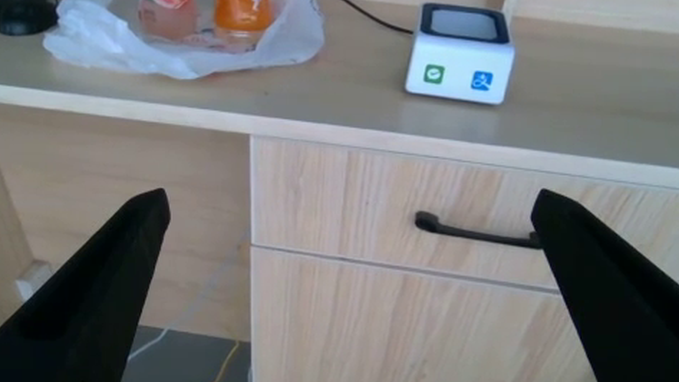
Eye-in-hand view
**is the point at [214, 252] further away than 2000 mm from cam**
no

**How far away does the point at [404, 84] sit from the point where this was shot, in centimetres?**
52.8

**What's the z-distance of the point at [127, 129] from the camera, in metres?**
1.022

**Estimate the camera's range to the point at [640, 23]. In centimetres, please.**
82.8

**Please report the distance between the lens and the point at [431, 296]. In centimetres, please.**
52.6

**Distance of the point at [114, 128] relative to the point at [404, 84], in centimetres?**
74.6

